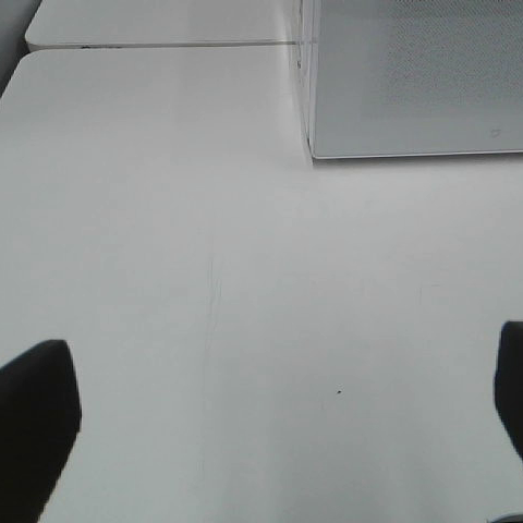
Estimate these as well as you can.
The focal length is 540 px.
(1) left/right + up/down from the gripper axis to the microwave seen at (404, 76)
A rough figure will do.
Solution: 105 millimeters to the right, then 37 millimeters up.
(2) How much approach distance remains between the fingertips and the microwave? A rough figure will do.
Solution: 384 millimeters.
